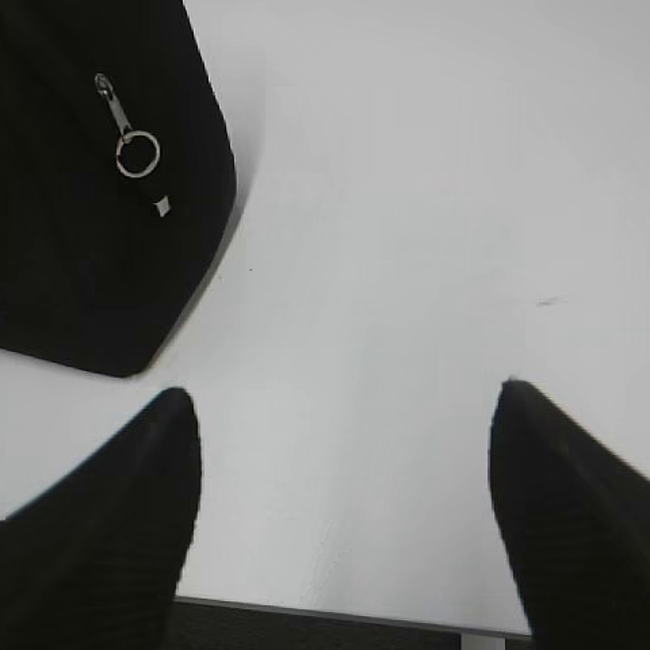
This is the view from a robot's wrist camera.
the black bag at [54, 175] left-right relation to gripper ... left
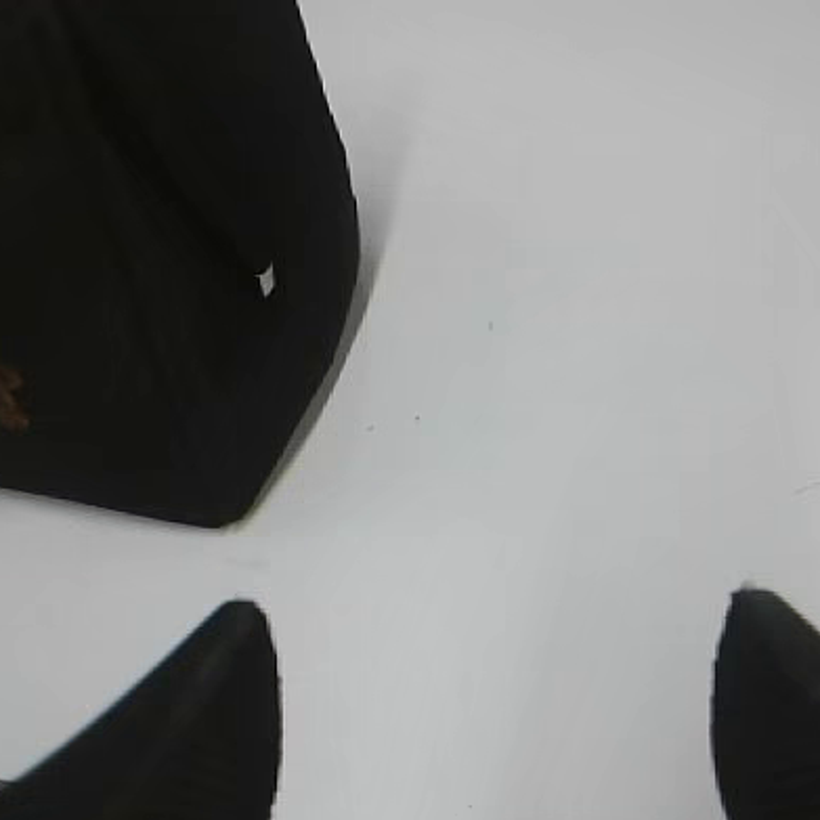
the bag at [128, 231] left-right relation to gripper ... left
